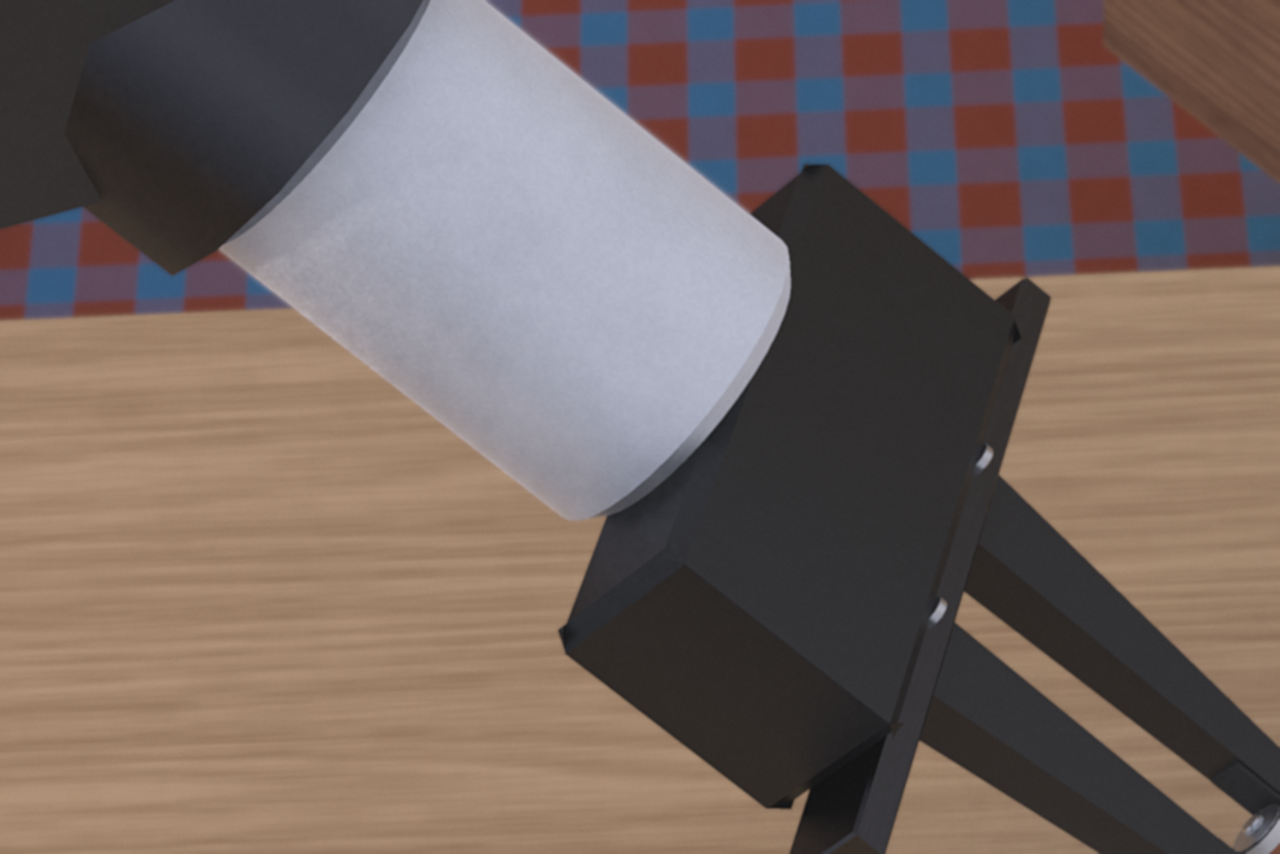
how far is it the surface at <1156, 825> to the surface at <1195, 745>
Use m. 0.025
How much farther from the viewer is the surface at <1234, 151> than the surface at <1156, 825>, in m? 1.326
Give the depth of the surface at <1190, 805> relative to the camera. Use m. 0.989
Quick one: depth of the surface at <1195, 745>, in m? 0.823
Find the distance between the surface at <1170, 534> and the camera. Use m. 1.032
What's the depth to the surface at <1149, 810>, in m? 0.803
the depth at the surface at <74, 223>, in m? 2.141
